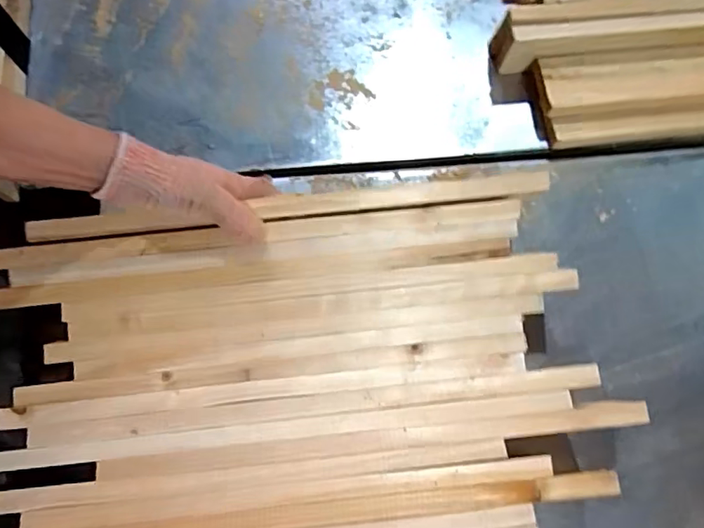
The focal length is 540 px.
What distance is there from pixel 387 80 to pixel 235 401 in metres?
0.411

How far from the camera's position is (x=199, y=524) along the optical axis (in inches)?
18.05

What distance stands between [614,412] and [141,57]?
65.0 cm

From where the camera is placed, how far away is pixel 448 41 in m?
0.673

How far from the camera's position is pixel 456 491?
0.480 m

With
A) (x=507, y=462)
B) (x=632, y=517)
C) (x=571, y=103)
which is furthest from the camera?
(x=571, y=103)

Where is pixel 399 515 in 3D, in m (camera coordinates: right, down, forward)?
(0.041, 0.218, 0.470)

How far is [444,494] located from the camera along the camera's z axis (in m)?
0.479

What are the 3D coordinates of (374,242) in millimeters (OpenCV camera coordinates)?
(21, -20, 511)

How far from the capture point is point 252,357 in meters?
0.501

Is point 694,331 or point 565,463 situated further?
point 694,331

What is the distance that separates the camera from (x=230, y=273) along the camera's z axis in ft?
1.635

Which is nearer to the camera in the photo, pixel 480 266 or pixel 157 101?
pixel 480 266

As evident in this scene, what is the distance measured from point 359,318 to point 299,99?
0.288m

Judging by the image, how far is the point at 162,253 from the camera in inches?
19.32

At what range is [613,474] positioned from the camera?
494 millimetres

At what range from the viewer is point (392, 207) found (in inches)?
20.17

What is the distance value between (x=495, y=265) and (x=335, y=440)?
223 mm

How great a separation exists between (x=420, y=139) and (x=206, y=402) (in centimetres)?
37.6

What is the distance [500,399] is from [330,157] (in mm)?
317

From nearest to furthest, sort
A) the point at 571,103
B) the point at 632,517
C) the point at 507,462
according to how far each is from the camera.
the point at 507,462 < the point at 632,517 < the point at 571,103

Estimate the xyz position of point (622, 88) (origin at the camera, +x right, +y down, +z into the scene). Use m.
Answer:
(0.310, -0.201, 0.627)

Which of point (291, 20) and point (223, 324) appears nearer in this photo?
point (223, 324)
